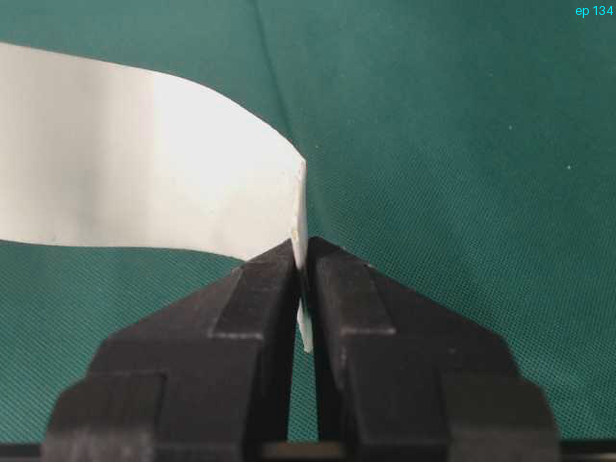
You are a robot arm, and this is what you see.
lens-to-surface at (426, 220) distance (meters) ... 0.25
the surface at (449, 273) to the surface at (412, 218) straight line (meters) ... 0.03
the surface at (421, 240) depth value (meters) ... 0.25
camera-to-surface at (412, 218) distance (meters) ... 0.25
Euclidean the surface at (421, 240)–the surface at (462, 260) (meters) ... 0.02
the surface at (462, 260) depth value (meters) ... 0.24
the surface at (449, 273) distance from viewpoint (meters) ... 0.24
